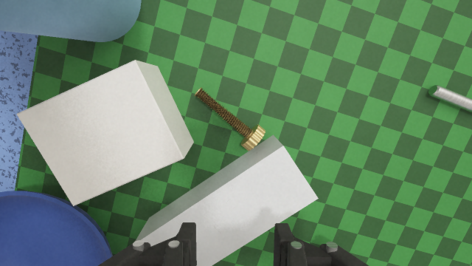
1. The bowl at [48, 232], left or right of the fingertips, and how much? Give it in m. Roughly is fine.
Left by 0.14 meters
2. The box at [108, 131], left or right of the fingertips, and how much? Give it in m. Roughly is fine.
Left by 0.07 meters
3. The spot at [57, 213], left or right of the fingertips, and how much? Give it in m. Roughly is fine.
Left by 0.14 meters
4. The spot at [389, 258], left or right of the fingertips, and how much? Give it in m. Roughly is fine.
Right by 0.13 meters
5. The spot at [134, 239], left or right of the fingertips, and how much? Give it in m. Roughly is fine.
Left by 0.08 meters
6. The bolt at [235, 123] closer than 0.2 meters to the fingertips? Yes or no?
Yes
